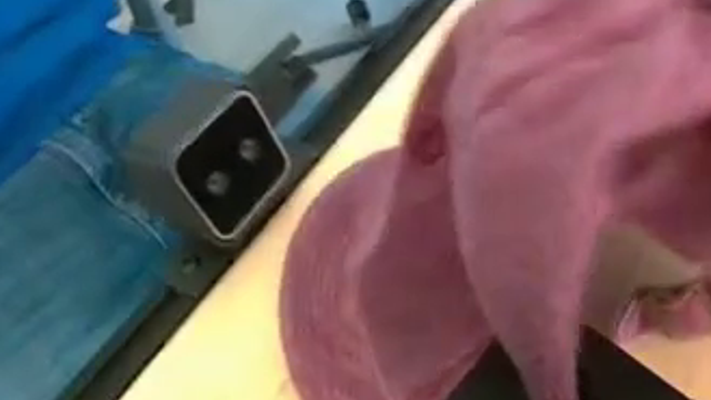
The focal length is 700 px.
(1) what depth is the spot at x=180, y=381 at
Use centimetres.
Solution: 25.2 centimetres
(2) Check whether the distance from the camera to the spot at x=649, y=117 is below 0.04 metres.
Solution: no
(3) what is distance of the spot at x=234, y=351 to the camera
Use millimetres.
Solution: 254 millimetres
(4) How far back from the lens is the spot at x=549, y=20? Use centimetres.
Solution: 9.7 centimetres
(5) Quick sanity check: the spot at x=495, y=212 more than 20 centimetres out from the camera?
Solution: no
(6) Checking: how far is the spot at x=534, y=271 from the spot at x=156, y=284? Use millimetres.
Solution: 220 millimetres
